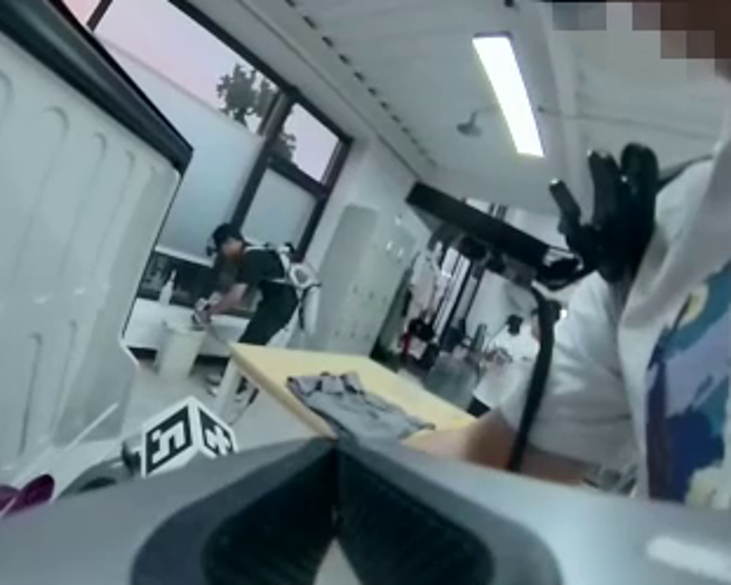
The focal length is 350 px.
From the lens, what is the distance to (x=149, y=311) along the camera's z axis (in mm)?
2186

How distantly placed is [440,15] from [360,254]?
1.808m

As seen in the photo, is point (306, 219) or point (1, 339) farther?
point (306, 219)

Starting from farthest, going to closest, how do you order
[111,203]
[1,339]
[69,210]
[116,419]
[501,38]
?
[501,38], [116,419], [111,203], [69,210], [1,339]

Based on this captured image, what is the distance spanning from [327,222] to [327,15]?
1726 millimetres

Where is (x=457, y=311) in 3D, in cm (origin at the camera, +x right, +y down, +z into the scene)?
(96.2, 20.0, 370.7)

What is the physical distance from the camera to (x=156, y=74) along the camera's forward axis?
5.804 ft

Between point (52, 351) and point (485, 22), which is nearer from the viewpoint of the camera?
point (52, 351)

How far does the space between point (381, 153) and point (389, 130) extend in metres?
0.254

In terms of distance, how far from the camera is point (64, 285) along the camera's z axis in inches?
10.00

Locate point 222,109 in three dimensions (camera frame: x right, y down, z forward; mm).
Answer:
(-1012, -1322, 2223)

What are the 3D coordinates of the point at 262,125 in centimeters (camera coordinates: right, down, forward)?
(-79.3, -131.2, 252.2)

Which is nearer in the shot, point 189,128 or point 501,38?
point 501,38

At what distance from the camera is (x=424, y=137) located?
319.1cm

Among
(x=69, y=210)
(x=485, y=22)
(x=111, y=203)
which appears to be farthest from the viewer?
(x=485, y=22)

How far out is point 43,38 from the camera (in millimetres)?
114

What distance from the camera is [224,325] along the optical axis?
2.715 m

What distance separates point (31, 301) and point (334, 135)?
3.258 metres

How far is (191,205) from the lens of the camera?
232.2cm

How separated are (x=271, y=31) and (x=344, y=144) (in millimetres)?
1384

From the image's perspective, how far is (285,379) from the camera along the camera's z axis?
3.435ft

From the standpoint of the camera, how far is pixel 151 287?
7.499 feet

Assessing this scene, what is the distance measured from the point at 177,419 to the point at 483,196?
369.6 cm
